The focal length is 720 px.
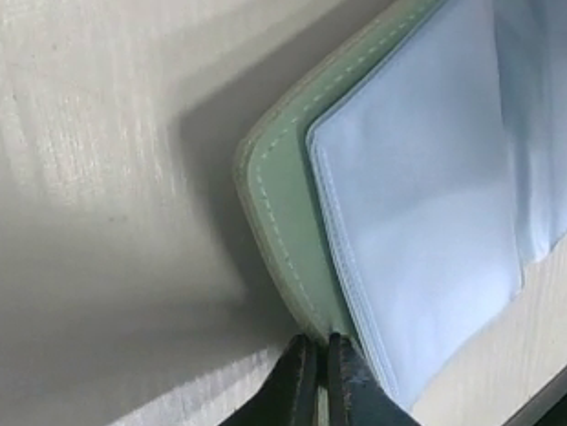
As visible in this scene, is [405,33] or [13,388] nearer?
[13,388]

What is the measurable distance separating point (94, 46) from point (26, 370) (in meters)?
0.049

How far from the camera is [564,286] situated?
25.4 cm

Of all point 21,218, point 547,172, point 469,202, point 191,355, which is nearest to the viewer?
point 21,218

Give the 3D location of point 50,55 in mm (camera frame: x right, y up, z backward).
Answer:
(-30, 20, -97)

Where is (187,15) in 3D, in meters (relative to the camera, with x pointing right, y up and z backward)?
(-0.014, 0.029, -0.109)

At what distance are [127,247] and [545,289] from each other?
6.88 inches

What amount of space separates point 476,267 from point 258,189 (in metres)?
0.082

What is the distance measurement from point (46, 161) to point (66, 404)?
0.041 meters

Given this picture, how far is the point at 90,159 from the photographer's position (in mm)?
106

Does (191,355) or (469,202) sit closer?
(191,355)

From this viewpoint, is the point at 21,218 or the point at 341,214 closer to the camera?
the point at 21,218

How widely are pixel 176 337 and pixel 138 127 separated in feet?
0.131

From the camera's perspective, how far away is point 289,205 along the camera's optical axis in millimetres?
129

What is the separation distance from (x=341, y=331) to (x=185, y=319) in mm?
36

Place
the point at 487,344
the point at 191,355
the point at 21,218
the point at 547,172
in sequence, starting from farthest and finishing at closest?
1. the point at 487,344
2. the point at 547,172
3. the point at 191,355
4. the point at 21,218

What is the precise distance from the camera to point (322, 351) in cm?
13.6

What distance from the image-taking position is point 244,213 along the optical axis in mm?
131

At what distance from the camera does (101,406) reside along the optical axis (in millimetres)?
122

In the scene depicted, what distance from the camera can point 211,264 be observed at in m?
0.129

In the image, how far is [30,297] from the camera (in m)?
0.106

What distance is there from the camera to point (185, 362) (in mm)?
133

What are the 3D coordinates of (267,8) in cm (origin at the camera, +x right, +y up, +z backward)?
(-0.2, 3.3, -12.0)
